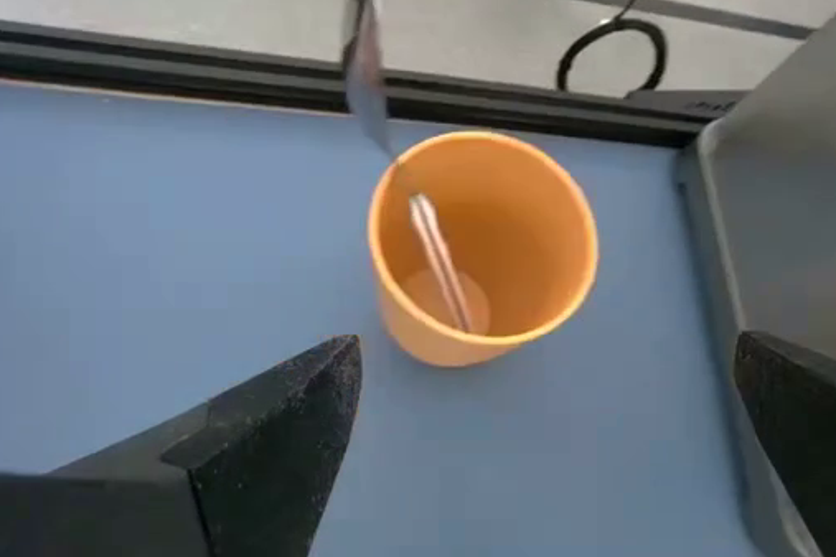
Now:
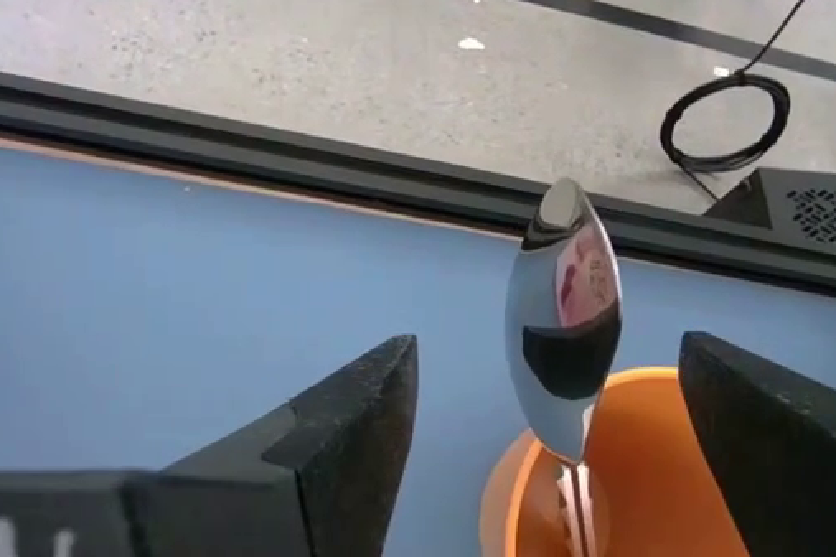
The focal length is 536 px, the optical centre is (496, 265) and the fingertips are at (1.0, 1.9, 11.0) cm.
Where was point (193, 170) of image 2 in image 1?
[109, 84]
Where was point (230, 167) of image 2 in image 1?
[141, 77]
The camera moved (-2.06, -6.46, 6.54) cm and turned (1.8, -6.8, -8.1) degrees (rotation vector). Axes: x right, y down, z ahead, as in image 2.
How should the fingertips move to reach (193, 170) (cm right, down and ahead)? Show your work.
Same point in image 1: (109, 84)
Lens distortion: small
With the camera's turn undone = (109, 84) rotated by (-1.8, 6.8, 8.1) degrees = (227, 70)
Parallax in y = 70 - 170 = -100 px
Pixels from centre = 70 - 265 = -195 px
Depth = (focal length · move down - pixels from centre · move ahead) / parallax = (536 · (-6.46) - (-195) · 6.54) / (-100) = (-3462.56 - (-1275.3)) / (-100) = -2187.26 / (-100) = 21.9 cm
Right of the camera = (x - centre x) · depth / focal length = (193 - 496) · 21.9 / 536 = -12.4 cm
Down from the camera = (y - centre y) · depth / focal length = (170 - 265) · 21.9 / 536 = -3.9 cm
Offset = (right, down, depth) - fingertips = (-12.4, -3.9, 21.9) - (1.0, 1.9, 11.0) = (-13.4, -5.8, 10.9) cm
Is that point where the fingertips would close? no
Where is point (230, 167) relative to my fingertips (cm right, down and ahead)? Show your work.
Same point in image 1: (141, 77)
Lens distortion: small
With the camera's turn undone = (141, 77) rotated by (-1.8, 6.8, 8.1) degrees = (255, 67)
Parallax in y = 67 - 167 = -100 px
Pixels from centre = 67 - 265 = -198 px
Depth = (focal length · move down - pixels from centre · move ahead) / parallax = (536 · (-6.46) - (-198) · 6.54) / (-100) = (-3462.56 - (-1294.92)) / (-100) = -2167.64 / (-100) = 21.7 cm
Right of the camera = (x - centre x) · depth / focal length = (230 - 496) · 21.7 / 536 = -10.8 cm
Down from the camera = (y - centre y) · depth / focal length = (167 - 265) · 21.7 / 536 = -4.0 cm
Offset = (right, down, depth) - fingertips = (-10.8, -4.0, 21.7) - (1.0, 1.9, 11.0) = (-11.8, -5.9, 10.7) cm
Is that point where the fingertips would close? no
